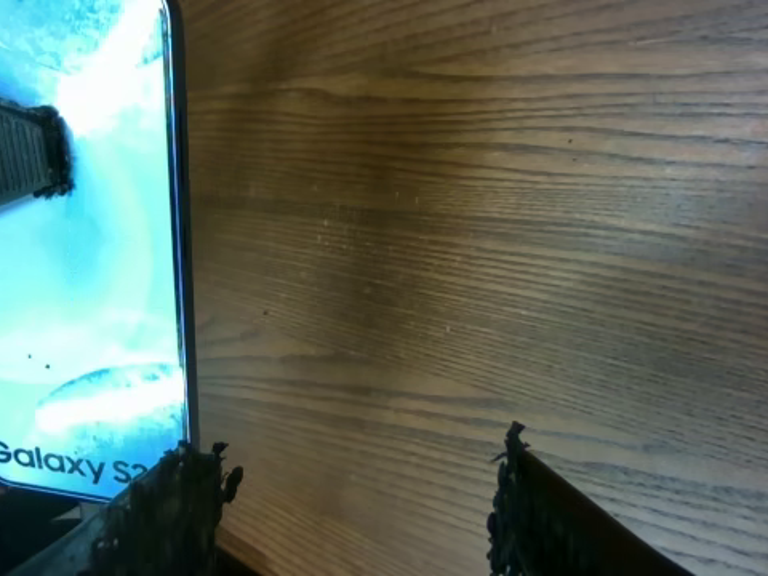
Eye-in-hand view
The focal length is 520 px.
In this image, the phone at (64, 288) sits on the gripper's left.
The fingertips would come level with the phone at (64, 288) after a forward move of 6.1 cm.
